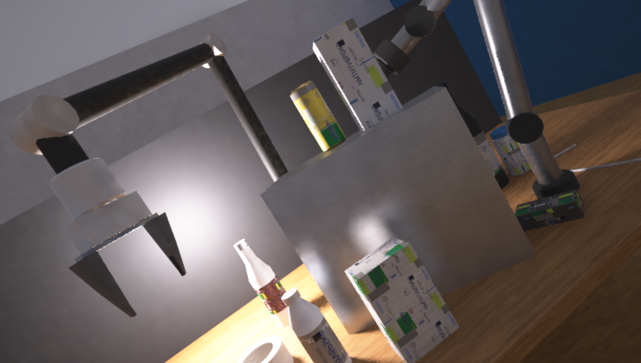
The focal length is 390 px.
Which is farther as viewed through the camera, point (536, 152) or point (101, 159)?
point (536, 152)

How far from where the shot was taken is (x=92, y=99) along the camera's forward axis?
56.5 cm

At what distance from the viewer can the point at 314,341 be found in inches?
24.62

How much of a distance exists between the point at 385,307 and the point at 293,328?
166 mm

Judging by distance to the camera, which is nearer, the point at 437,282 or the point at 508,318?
the point at 508,318

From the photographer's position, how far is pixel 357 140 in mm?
647

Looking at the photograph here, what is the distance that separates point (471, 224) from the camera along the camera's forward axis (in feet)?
2.128

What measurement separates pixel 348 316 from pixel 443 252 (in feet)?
0.707

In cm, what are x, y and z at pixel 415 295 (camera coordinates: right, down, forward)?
(14.0, 16.8, 56.9)

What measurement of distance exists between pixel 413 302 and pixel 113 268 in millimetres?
957

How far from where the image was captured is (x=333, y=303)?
0.729 meters

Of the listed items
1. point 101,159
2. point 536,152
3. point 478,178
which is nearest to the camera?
point 101,159

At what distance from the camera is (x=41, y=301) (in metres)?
1.096

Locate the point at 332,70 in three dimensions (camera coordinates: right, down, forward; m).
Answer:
(0.021, -0.196, 0.684)

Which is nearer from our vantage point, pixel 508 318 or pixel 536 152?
pixel 508 318

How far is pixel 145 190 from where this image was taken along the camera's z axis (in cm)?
118.2

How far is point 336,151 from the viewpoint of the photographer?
2.156 ft

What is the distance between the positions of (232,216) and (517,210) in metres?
0.840

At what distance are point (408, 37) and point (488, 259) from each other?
0.466 meters

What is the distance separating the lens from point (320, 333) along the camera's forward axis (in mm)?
628

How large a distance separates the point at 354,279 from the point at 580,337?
1065 millimetres

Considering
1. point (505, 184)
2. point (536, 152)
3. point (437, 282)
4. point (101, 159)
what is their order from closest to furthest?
point (101, 159), point (437, 282), point (536, 152), point (505, 184)

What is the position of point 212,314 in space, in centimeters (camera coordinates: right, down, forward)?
(-34.3, 42.2, 122.6)
